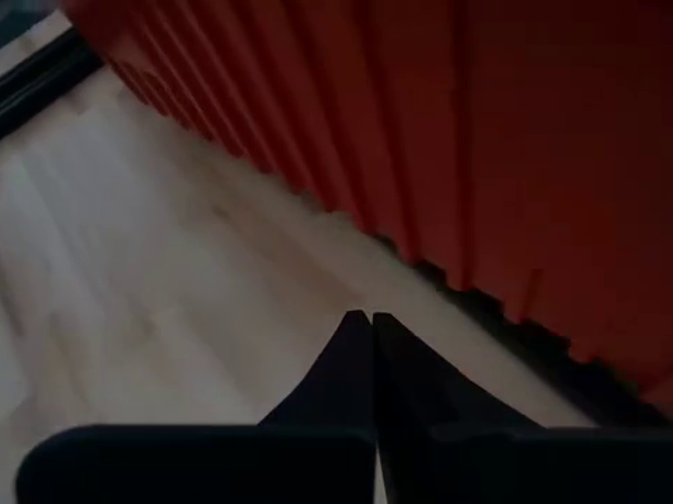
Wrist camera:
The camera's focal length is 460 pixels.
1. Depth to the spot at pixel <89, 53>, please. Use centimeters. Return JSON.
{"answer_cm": 50.0}
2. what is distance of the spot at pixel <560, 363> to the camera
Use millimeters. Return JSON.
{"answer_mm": 244}
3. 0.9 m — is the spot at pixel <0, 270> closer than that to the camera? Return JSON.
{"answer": true}
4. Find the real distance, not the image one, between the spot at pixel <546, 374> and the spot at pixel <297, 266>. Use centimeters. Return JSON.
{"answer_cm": 16.7}
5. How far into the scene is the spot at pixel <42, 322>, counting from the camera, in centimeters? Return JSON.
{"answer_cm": 34.3}
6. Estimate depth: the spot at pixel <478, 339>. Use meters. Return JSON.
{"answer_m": 0.266}
